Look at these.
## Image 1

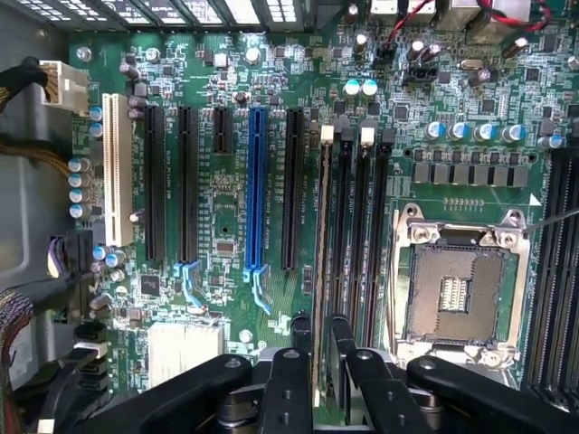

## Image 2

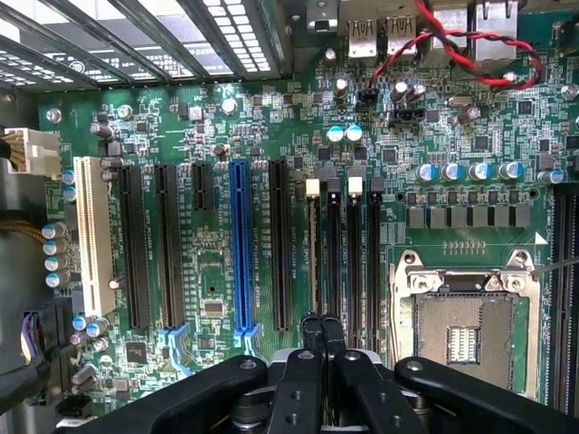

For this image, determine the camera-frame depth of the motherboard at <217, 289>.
approximately 0.199m
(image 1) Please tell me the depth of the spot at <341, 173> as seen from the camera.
approximately 0.199m
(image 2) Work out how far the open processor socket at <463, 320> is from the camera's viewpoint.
approximately 0.186m
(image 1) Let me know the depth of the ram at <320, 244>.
approximately 0.206m
